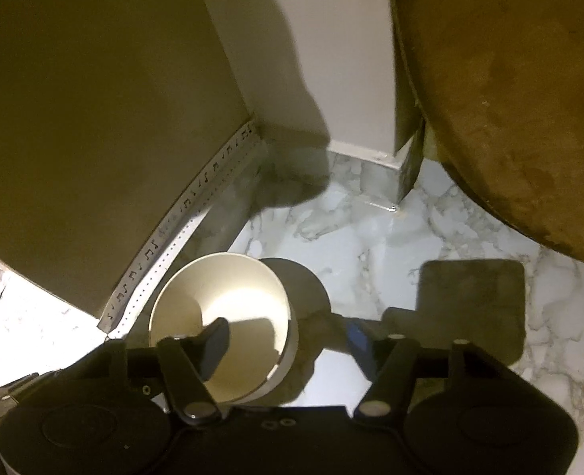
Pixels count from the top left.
> Between the spot at 143,339 and the spot at 187,40, which is at greater depth?
spot at 143,339
> How far away does the marble worktop near 375,254 sit from the point where this was shot in centimetres?
25.8
> Camera-wise, the spot at 221,240 or the spot at 501,181, which is closer?
spot at 501,181
> How far into the scene is the spot at 86,113, counting from the camera in centimetres?
14.4
> Can you tell me whether the spot at 256,137 or the spot at 205,13 is closer to the camera?
spot at 205,13
